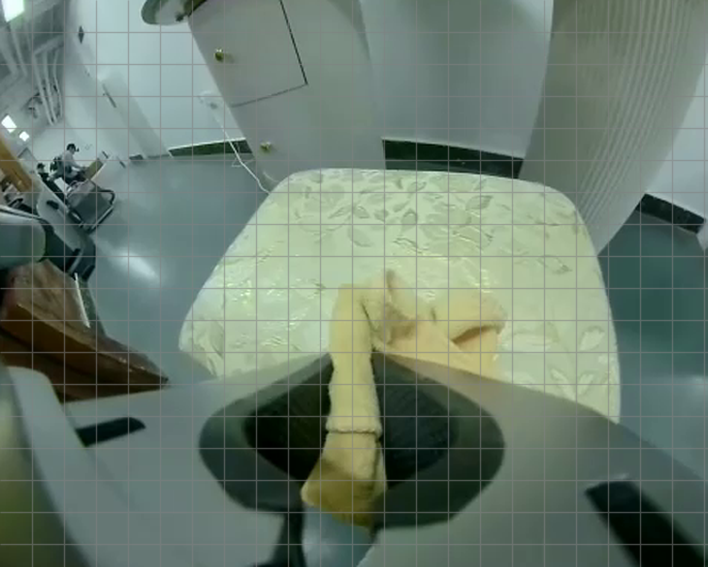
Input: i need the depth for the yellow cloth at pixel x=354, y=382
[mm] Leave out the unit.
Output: 98
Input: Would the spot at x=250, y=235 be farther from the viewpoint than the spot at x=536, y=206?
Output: Yes.
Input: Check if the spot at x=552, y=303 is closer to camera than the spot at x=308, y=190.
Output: Yes.
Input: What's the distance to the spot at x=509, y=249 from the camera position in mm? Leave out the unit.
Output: 149
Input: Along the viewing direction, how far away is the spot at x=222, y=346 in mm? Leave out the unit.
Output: 157
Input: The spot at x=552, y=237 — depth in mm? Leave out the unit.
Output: 145
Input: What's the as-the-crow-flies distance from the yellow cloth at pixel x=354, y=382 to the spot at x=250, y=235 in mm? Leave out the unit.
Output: 178
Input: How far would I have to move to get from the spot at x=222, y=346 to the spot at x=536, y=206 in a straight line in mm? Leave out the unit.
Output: 281
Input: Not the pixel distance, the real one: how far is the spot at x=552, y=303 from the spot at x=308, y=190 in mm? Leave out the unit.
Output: 240
